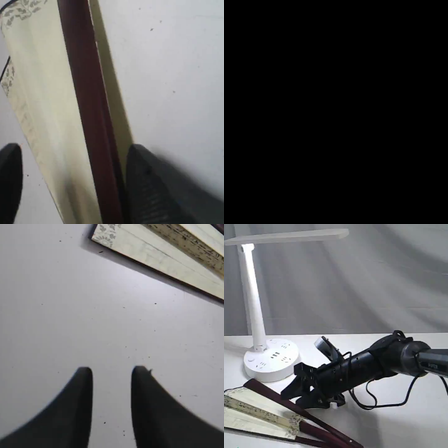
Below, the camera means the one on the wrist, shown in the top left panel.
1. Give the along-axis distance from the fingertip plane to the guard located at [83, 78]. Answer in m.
0.035 metres.
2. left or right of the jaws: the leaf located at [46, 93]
Left.
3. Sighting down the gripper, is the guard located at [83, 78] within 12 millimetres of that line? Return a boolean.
False
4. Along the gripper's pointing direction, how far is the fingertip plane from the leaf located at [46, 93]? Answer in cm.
7.2 centimetres.
